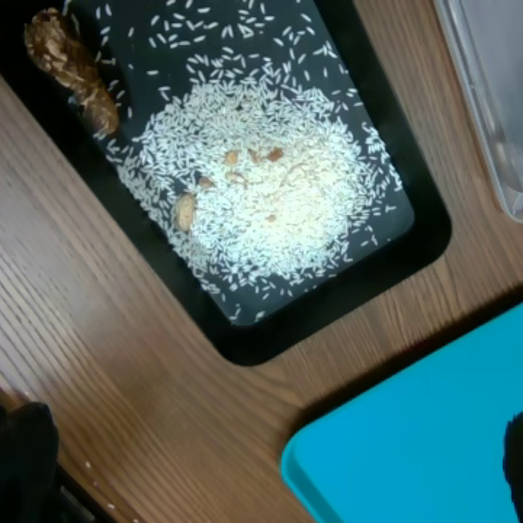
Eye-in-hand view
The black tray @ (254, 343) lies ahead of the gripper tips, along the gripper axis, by 23 cm.
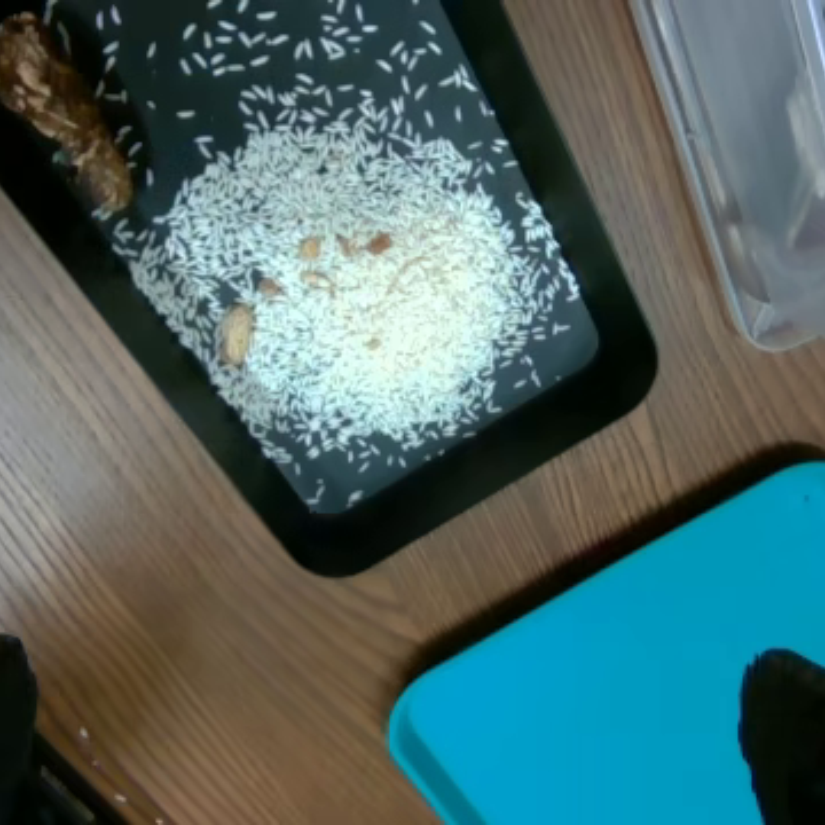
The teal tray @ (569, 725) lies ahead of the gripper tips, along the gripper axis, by 25 cm.
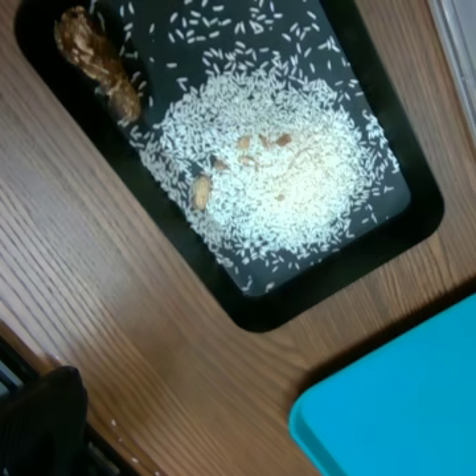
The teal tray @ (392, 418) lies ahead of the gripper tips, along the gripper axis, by 25 cm.
